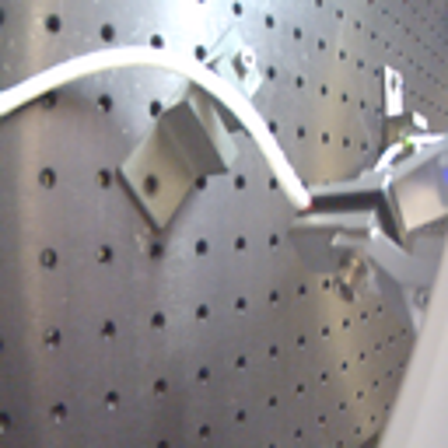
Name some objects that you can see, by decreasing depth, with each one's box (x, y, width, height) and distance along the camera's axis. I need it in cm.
1. metal bracket: [382, 66, 45, 81], 28.0 cm
2. metal bracket: [119, 28, 143, 203], 16.1 cm

